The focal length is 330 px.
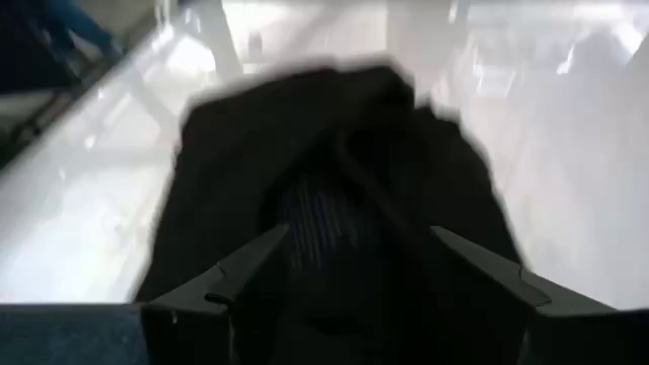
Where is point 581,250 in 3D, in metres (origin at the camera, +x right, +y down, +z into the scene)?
(0.160, 0.042, 0.203)

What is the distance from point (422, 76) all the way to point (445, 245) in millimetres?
296

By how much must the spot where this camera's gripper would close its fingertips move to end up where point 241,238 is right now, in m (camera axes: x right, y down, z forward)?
(-0.054, 0.010, 0.063)

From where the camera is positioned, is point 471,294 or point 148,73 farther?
point 148,73

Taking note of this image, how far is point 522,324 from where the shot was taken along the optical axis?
61 mm

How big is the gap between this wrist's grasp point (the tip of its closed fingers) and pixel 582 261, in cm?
17.4

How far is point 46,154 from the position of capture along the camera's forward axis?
30.1 centimetres

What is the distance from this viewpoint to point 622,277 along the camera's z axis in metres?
0.190

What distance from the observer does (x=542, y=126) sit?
0.280 m

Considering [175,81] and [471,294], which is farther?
[175,81]

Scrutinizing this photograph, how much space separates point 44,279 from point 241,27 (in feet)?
1.246

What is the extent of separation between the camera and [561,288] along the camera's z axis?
0.213ft

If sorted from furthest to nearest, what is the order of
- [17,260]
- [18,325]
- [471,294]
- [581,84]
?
[581,84] > [17,260] > [471,294] > [18,325]

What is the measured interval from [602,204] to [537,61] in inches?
7.60

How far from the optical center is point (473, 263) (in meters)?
0.076

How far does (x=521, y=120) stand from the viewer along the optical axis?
287mm

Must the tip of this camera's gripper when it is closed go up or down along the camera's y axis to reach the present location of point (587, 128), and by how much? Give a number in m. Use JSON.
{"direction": "up", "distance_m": 0.065}

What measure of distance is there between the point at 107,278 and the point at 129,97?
22.2 cm

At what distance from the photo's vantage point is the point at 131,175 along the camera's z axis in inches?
10.94

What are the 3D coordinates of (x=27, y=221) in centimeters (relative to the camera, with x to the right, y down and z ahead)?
(-22.9, 2.9, 25.0)

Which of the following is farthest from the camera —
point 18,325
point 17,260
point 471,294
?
point 17,260

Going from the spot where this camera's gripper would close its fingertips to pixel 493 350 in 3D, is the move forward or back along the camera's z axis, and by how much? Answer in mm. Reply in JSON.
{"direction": "back", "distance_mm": 40}

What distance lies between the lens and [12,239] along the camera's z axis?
240 mm

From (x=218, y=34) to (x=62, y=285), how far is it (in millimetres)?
361

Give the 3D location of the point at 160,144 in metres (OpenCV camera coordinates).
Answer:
(-0.152, -0.036, 0.302)

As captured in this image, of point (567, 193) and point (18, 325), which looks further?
point (567, 193)
